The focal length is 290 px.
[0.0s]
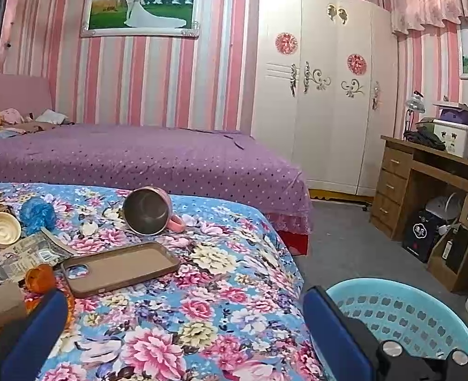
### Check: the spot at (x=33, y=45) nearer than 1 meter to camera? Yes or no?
No.

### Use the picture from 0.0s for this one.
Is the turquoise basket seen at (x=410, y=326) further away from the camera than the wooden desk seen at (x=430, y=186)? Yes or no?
No.

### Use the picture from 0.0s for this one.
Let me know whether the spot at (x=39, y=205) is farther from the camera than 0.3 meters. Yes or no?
Yes.

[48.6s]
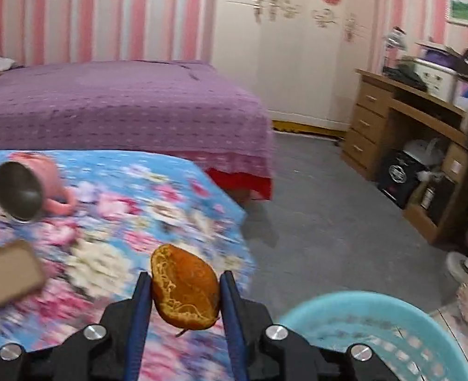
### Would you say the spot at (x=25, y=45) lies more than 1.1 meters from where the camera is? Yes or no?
Yes.

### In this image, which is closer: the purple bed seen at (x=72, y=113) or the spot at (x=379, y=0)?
The purple bed seen at (x=72, y=113).

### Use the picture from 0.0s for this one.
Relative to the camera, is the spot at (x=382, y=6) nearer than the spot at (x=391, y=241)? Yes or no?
No.

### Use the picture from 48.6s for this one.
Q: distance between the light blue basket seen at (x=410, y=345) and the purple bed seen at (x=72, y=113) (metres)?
~1.06 meters.

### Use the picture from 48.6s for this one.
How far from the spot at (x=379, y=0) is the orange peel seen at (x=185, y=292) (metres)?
~3.21 meters.

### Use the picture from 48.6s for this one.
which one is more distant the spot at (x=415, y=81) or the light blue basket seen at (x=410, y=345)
The spot at (x=415, y=81).

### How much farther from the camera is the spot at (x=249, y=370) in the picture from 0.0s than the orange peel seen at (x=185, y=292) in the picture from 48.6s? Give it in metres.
0.11 meters.

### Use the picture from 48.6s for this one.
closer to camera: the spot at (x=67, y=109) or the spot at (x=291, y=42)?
The spot at (x=67, y=109).

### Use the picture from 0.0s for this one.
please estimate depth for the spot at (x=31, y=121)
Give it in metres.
~2.10 meters.

